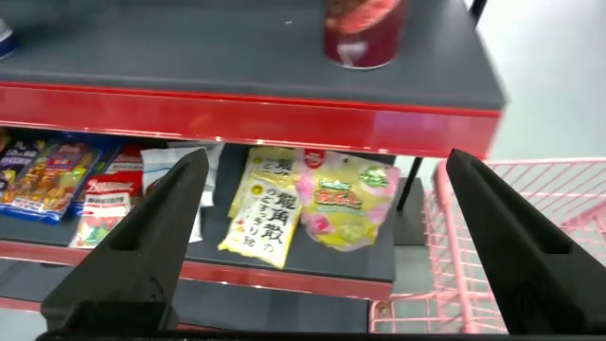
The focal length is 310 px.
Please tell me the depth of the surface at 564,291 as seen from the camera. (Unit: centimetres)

Close to 6.7 cm.

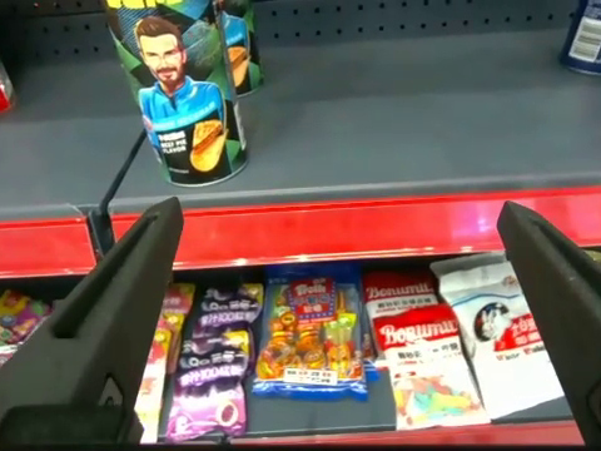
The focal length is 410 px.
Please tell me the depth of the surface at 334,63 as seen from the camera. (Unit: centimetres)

Close to 44.8 cm.

